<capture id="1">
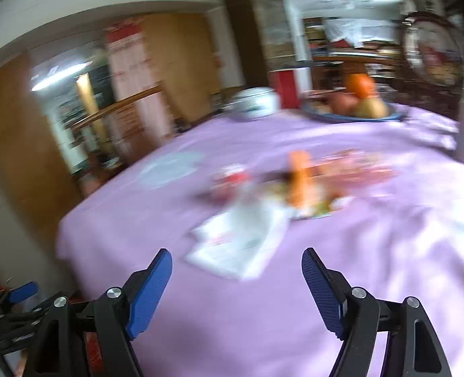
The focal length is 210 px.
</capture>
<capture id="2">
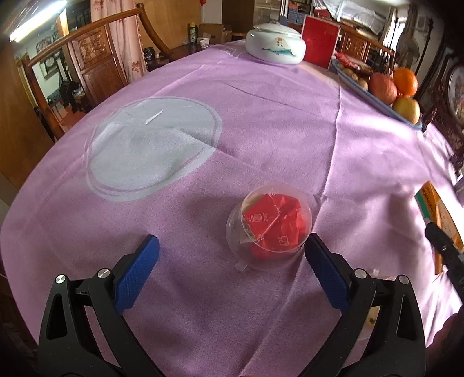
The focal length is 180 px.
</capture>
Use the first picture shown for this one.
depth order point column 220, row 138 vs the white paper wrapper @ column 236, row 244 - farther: point column 220, row 138
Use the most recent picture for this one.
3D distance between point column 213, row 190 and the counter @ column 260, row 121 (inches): 3.9
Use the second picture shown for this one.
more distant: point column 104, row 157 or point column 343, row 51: point column 343, row 51
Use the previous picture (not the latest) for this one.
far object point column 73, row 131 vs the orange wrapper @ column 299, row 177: point column 73, row 131
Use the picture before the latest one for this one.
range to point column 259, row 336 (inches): 5.2
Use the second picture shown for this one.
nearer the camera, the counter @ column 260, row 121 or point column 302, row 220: point column 302, row 220
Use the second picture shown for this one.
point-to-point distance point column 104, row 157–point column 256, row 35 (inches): 14.2
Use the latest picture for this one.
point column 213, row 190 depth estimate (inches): 5.3
